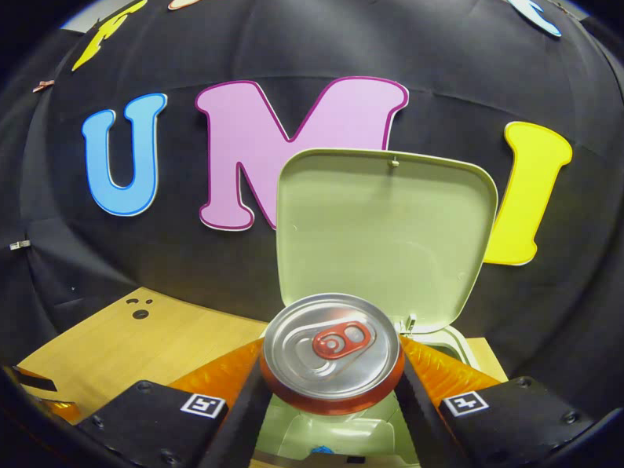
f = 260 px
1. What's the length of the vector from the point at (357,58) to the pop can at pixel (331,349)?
The distance is about 40.8 centimetres.
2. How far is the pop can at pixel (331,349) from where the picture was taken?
8.7 centimetres.
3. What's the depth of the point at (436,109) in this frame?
Somewhere near 29.4 centimetres.
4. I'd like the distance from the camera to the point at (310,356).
It's about 8.7 centimetres away.
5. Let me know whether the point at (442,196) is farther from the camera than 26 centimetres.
no
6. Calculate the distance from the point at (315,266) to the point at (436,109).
I get 30.5 centimetres.
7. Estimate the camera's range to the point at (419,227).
About 19.7 centimetres from the camera.
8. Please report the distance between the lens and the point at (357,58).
Estimated at 28.7 centimetres.
